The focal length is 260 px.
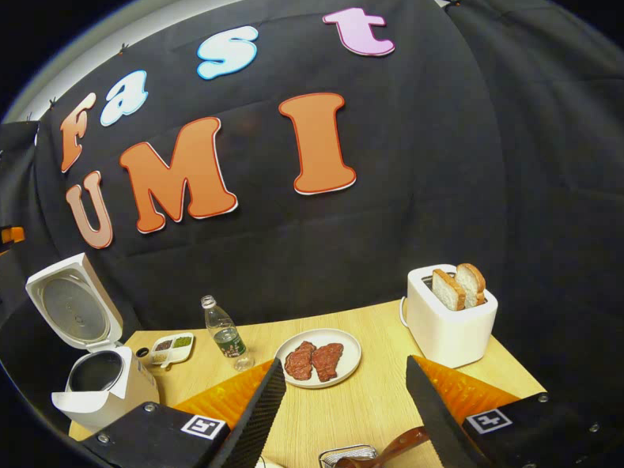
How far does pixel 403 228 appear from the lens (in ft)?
2.15

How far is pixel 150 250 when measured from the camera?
26.90 inches

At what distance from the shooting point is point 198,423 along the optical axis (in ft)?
0.20

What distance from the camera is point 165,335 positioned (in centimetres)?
70.6

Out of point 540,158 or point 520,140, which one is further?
point 520,140

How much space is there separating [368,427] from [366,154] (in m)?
0.66

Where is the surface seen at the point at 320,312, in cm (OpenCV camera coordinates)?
(2.3, 26.6, 72.7)

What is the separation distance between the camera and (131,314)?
732mm

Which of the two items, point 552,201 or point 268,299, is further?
point 268,299

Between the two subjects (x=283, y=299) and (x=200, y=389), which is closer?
(x=200, y=389)

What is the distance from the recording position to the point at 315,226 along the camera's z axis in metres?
0.66

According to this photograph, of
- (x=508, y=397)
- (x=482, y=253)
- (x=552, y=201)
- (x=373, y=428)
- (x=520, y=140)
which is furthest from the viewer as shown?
(x=482, y=253)

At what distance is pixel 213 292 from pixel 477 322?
693mm

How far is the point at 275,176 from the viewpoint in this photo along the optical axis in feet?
2.04

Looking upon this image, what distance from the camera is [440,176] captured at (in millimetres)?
612

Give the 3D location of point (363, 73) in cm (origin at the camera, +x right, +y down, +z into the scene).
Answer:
(12.0, -48.9, 54.3)

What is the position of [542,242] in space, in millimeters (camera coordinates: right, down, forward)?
(601, 11, 463)

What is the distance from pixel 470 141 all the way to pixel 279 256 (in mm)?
659

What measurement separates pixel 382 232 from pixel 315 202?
198mm

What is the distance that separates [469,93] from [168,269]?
1.09 m

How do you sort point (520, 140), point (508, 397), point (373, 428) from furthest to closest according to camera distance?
point (520, 140) > point (373, 428) > point (508, 397)

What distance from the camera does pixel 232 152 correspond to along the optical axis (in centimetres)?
60.3

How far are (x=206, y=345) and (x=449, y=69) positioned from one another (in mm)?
1159
